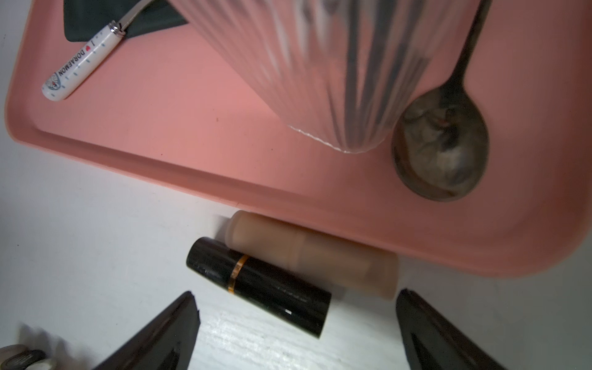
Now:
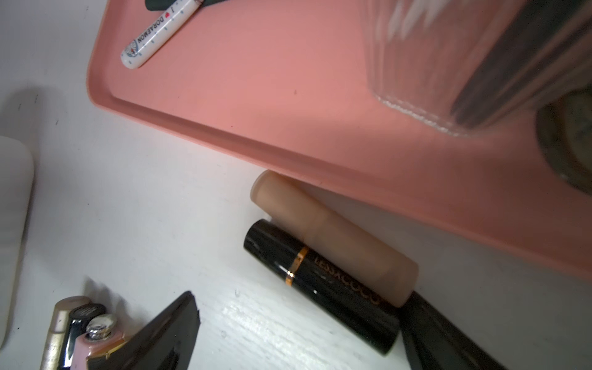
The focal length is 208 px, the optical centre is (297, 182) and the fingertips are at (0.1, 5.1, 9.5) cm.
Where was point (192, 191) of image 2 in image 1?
[129, 222]
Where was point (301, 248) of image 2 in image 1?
[240, 257]
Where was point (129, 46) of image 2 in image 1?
[50, 79]
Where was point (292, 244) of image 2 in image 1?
[231, 255]
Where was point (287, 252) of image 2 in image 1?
[226, 262]
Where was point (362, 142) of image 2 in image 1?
[276, 163]
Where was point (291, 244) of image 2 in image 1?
[230, 255]
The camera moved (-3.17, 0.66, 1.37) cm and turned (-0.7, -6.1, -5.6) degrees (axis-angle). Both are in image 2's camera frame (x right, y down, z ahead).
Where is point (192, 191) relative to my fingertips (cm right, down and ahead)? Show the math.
In image 1: (129, 222)
Lens distortion: small
With the camera's turn undone = (129, 222) rotated by (0.7, 6.1, 5.6) degrees = (160, 202)
Disparity in x = 160 - 192 = -32 px
Pixels from centre = 160 - 297 = -137 px
Depth = (focal length * move right - pixels from centre * move ahead) / disparity = (208 * (-3.17) - (-137) * 1.37) / (-32) = (-659.36 - (-187.69)) / (-32) = -471.67 / (-32) = 14.7 cm
Right of the camera = (x - centre x) * depth / focal length = (192 - 297) * 14.7 / 208 = -7.4 cm
Down from the camera = (y - centre y) * depth / focal length = (191 - 182) * 14.7 / 208 = 0.6 cm
From the fingertips = (right, down, depth) - fingertips = (-7.4, 0.6, 14.7) - (0.1, 5.1, 9.5) = (-7.5, -4.5, 5.2) cm
Is that point where the fingertips would close? no
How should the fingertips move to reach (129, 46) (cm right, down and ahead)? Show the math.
In image 1: (50, 79)
Lens distortion: small
With the camera's turn undone = (50, 79) rotated by (0.7, 6.1, 5.6) degrees = (106, 67)
Disparity in x = 106 - 129 = -23 px
Pixels from centre = 106 - 297 = -191 px
Depth = (focal length * move right - pixels from centre * move ahead) / disparity = (208 * (-3.17) - (-191) * 1.37) / (-23) = (-659.36 - (-261.67)) / (-23) = -397.69 / (-23) = 17.3 cm
Right of the camera: about -14.0 cm
Down from the camera: about -10.6 cm
From the fingertips = (right, down, depth) - fingertips = (-14.0, -10.6, 17.3) - (0.1, 5.1, 9.5) = (-14.1, -15.7, 7.8) cm
Is that point where the fingertips would close? no
